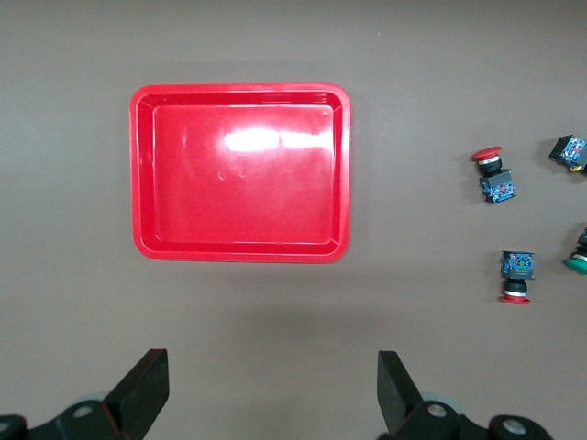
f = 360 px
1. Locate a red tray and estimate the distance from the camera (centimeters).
(241, 91), 52 cm
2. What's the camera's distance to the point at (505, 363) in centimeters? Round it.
56 cm
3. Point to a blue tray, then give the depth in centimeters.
not in this picture
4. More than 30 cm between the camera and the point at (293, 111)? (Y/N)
Y
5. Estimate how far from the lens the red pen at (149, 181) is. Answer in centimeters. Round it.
not in frame
